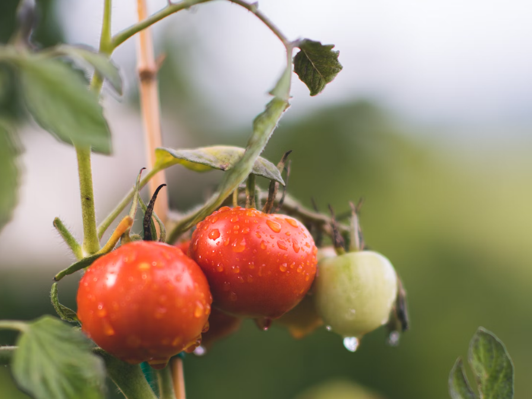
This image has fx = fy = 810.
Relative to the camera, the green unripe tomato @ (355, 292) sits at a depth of 0.29 metres.
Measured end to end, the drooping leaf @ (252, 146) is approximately 0.06 metres.
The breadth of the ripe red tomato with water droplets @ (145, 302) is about 0.04 metres.
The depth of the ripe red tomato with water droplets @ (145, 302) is 0.23 metres.
